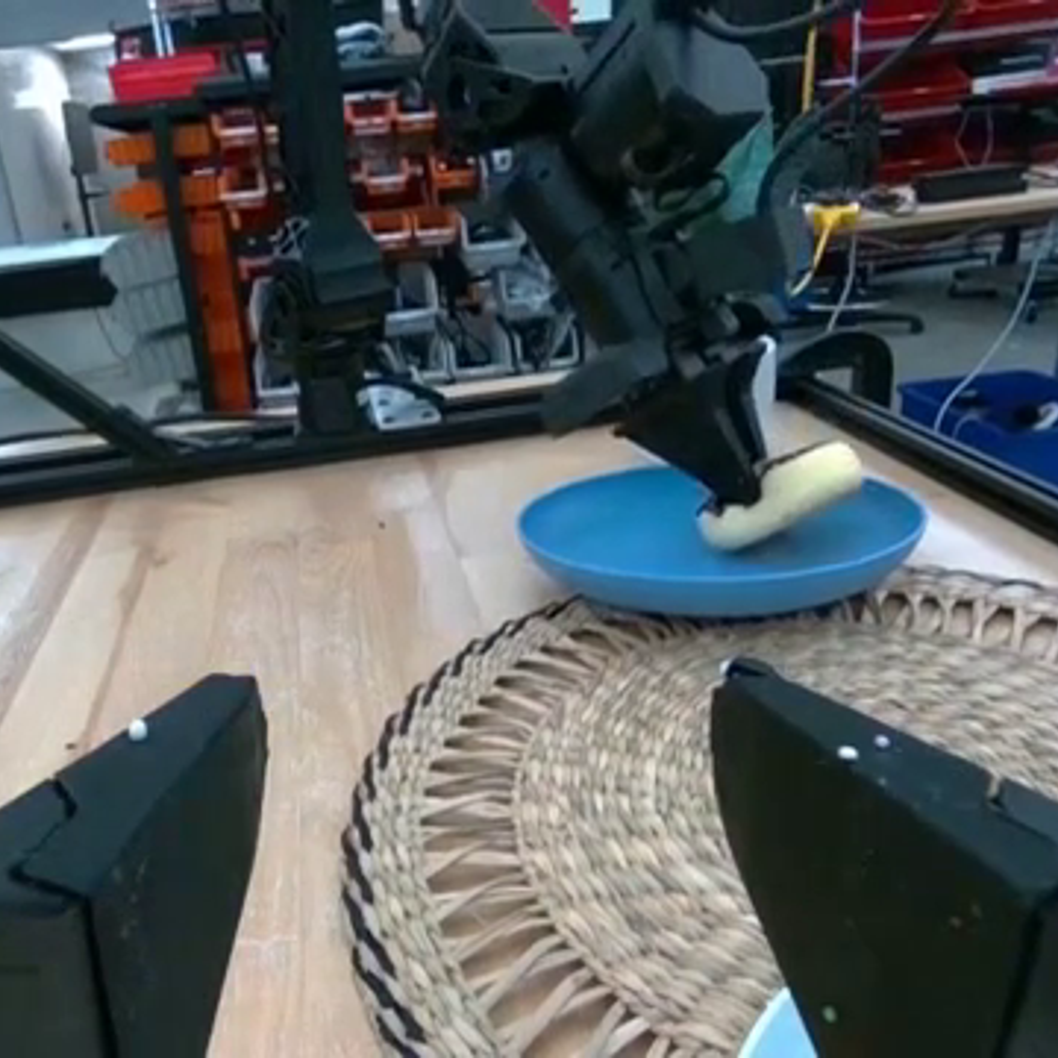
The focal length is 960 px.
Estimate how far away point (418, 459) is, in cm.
73.9
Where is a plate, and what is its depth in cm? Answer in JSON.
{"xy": [609, 530], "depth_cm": 53.0}
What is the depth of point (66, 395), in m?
0.716
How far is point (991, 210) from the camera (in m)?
2.328
